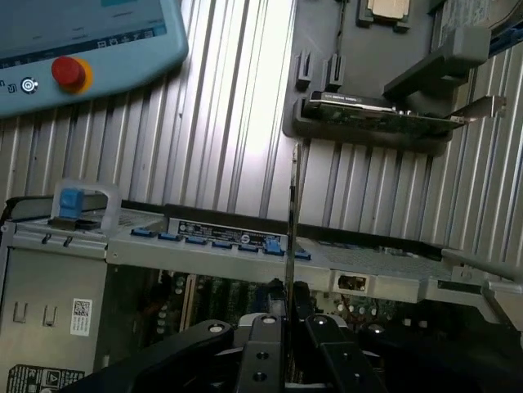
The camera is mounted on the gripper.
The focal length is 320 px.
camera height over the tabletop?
Around 38.9 centimetres
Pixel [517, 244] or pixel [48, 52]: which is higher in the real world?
Pixel [48, 52]
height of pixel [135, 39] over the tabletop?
Around 3.6 centimetres
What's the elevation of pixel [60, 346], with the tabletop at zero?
Around 15.9 centimetres
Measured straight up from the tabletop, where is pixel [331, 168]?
Around 0.0 centimetres
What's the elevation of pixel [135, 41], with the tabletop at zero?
Around 4.0 centimetres
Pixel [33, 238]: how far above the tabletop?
Around 16.3 centimetres
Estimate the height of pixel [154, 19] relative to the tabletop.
Around 3.8 centimetres
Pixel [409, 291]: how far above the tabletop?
Around 16.5 centimetres
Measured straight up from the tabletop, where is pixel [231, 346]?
Around 28.8 centimetres
